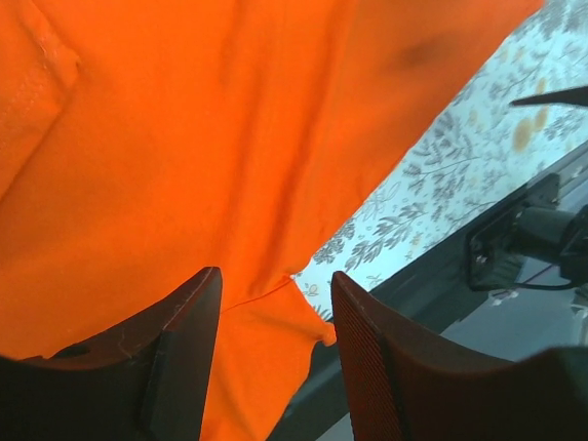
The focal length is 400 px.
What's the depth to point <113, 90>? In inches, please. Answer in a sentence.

The range from the camera to point <113, 90> is 7.8 inches.

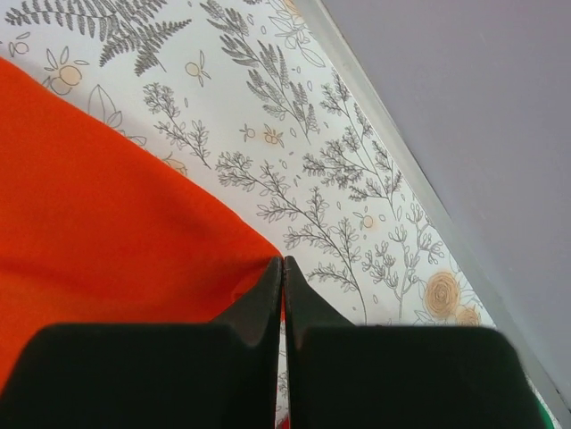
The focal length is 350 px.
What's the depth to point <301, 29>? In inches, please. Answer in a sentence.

The range from the camera to point <301, 29> is 9.6 inches.

